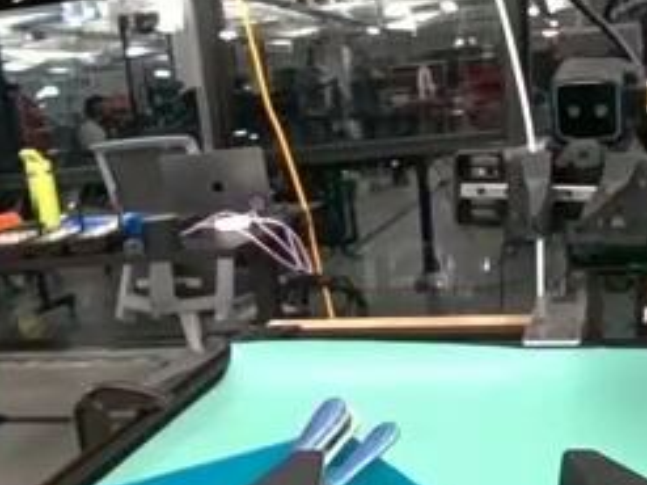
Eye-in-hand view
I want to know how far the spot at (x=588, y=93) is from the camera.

583 millimeters.

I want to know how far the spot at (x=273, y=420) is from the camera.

681 millimeters.

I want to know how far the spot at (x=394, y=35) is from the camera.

3666 millimeters.

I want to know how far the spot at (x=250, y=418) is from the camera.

694 millimeters.

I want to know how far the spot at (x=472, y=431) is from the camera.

613 millimeters.

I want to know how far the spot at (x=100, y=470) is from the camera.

604 millimeters.

